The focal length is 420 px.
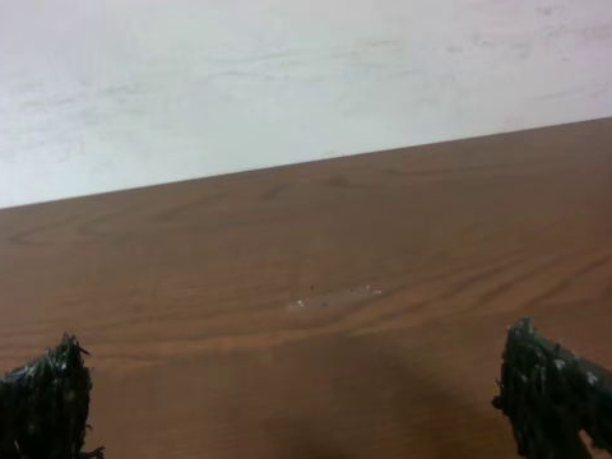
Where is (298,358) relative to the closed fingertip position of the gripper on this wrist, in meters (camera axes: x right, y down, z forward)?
(-0.001, 0.063, 0.217)

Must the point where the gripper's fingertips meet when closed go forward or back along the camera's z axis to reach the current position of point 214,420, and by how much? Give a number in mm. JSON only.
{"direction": "forward", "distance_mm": 180}

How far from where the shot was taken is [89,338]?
0.351 meters

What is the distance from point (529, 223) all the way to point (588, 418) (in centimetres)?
40.5

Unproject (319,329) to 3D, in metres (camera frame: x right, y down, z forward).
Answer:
(0.010, 0.081, 0.335)

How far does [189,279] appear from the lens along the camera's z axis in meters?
0.408

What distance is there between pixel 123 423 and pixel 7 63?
48.4 centimetres

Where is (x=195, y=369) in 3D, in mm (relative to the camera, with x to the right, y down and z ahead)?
(-85, 107, 312)

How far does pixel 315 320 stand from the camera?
344mm

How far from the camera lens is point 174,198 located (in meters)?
0.567

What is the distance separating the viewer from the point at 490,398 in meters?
0.272

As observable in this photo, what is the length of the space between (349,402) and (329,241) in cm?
19.2

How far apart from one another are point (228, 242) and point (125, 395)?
0.653ft

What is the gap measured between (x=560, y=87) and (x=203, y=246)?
55.9 centimetres

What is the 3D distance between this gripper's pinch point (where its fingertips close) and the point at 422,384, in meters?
0.220

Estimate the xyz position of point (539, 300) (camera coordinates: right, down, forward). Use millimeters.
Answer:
(188, 57, 341)

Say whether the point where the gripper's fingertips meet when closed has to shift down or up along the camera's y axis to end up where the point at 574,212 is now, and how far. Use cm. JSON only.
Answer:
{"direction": "up", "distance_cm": 5.2}

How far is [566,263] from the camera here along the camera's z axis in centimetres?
37.6

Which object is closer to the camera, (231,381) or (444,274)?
(231,381)

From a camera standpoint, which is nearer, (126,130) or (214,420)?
(214,420)

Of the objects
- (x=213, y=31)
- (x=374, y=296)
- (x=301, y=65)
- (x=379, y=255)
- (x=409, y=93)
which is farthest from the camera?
(x=409, y=93)

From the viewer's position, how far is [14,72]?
50.8cm

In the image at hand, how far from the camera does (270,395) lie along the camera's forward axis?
28.7 cm

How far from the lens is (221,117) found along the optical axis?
57.4cm

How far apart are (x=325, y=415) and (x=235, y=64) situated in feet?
1.462

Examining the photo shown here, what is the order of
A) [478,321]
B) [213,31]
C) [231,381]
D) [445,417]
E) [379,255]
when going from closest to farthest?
[445,417], [231,381], [478,321], [379,255], [213,31]

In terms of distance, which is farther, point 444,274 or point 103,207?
point 103,207
